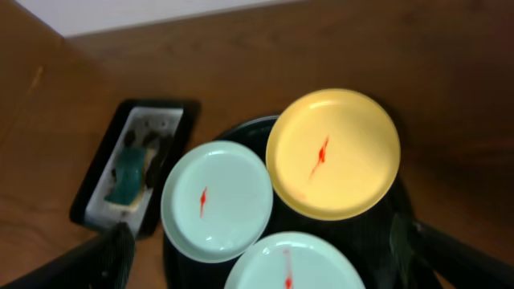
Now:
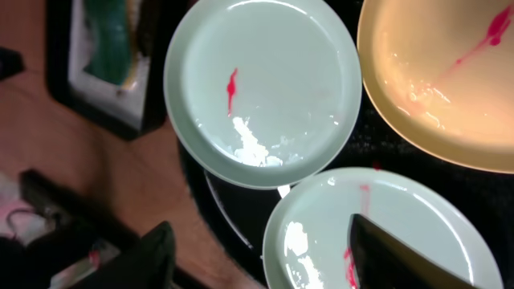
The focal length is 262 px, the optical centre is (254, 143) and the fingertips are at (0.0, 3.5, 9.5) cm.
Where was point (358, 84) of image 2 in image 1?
[270, 187]
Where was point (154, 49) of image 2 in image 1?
[157, 182]
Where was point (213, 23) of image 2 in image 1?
[195, 164]
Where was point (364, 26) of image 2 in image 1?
[269, 156]
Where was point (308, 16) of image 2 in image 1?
[244, 157]
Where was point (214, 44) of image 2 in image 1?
[194, 175]
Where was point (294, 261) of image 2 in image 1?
out of view
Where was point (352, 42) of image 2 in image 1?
[264, 165]
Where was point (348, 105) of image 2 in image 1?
[268, 200]
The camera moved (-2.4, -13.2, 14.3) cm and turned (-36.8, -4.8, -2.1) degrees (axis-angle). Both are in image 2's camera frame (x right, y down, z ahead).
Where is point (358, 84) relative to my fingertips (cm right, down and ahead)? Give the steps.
Same point in image 1: (270, 187)
Lens distortion: small
Without the rotation = (270, 187) rotated by (36.8, 4.8, 2.1) degrees = (298, 9)
Parallax in y = 9 - 84 = -75 px
Pixels from centre = 9 - 143 = -134 px
Depth = (focal length × move down - pixels from centre × move ahead) / parallax = (262 × (-13.2) - (-134) × 14.3) / (-75) = (-3458.4 - (-1916.2)) / (-75) = -1542.2 / (-75) = 20.6 cm
Right of the camera = (x - centre x) × depth / focal length = (358 - 254) × 20.6 / 262 = 8.2 cm
Down from the camera = (y - centre y) × depth / focal length = (84 - 143) × 20.6 / 262 = -4.6 cm
Offset = (right, down, depth) - fingertips = (8.2, -4.6, 20.6) - (0.0, 3.5, 9.5) = (8.2, -8.1, 11.1) cm
Between the fingers? no
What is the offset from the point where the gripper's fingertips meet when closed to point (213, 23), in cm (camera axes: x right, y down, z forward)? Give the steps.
Same point in image 1: (195, 164)
Lens distortion: small
Without the rotation = (195, 164) rotated by (36.8, 4.8, 2.1) degrees = (213, -23)
Parallax in y = -23 - 23 = -46 px
Pixels from centre = -23 - 143 = -166 px
Depth = (focal length × move down - pixels from centre × move ahead) / parallax = (262 × (-13.2) - (-166) × 14.3) / (-46) = (-3458.4 - (-2373.8)) / (-46) = -1084.6 / (-46) = 23.6 cm
Right of the camera = (x - centre x) × depth / focal length = (213 - 254) × 23.6 / 262 = -3.7 cm
Down from the camera = (y - centre y) × depth / focal length = (23 - 143) × 23.6 / 262 = -10.8 cm
Offset = (right, down, depth) - fingertips = (-3.7, -10.8, 23.6) - (0.0, 3.5, 9.5) = (-3.7, -14.3, 14.1) cm
Between the fingers? no
